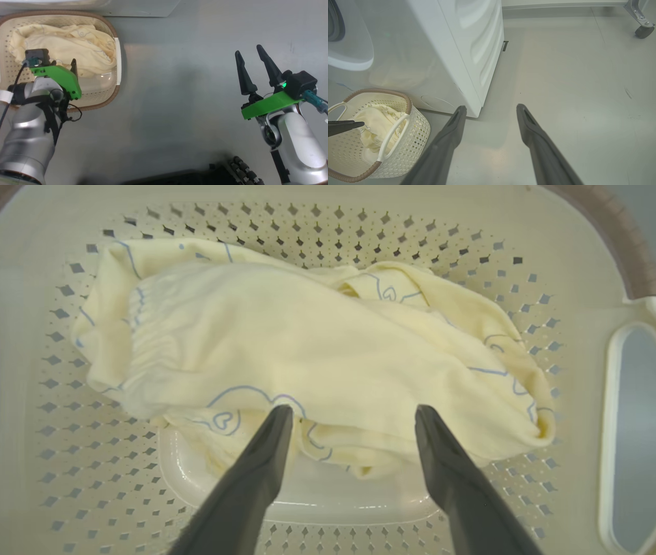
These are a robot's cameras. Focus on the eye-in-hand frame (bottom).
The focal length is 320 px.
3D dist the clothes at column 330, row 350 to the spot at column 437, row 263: 3.2 in
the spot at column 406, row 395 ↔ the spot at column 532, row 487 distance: 3.5 in
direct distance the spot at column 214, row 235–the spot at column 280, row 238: 1.4 in
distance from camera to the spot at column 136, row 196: 5.9 in
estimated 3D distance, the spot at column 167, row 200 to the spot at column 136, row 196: 0.5 in
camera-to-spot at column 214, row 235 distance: 6.9 in
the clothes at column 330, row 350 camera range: 6.1 in
